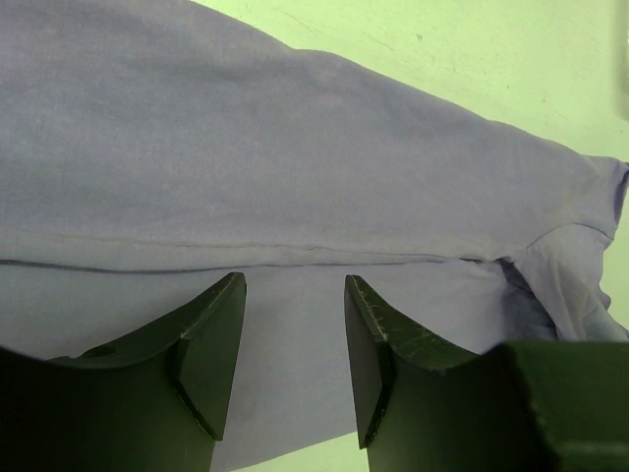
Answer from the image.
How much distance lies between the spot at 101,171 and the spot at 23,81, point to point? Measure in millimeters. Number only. 40
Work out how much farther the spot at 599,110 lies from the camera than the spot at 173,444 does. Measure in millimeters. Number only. 354
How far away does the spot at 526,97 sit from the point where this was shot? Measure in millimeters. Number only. 347
